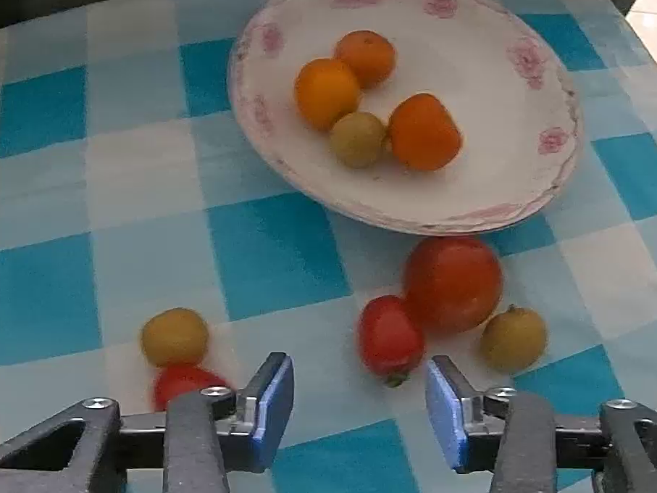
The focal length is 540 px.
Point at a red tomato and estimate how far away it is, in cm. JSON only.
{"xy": [390, 343], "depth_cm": 21.1}
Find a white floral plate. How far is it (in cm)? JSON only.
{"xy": [511, 98], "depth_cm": 29.6}
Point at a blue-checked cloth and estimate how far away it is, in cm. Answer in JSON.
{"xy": [96, 189], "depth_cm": 24.1}
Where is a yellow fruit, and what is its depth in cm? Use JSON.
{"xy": [173, 336], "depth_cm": 19.9}
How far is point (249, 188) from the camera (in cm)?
25.6
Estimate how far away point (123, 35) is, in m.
0.289
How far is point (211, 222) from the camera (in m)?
0.244
